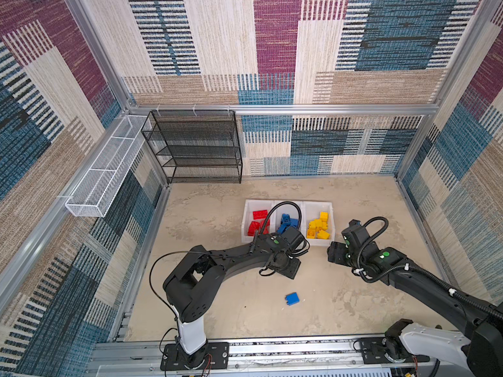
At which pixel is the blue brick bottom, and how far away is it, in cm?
(291, 299), 85.2 cm
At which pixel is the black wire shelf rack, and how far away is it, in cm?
(191, 146), 111.8 cm
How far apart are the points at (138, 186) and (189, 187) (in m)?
0.23
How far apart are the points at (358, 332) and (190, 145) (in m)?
1.00
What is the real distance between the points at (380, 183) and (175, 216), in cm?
99.3
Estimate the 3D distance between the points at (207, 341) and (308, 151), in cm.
86.1
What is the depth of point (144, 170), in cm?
109.3
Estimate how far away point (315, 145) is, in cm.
113.5
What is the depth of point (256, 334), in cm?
78.9
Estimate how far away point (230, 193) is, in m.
1.17
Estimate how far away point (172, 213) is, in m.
1.10
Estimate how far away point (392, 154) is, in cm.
117.7
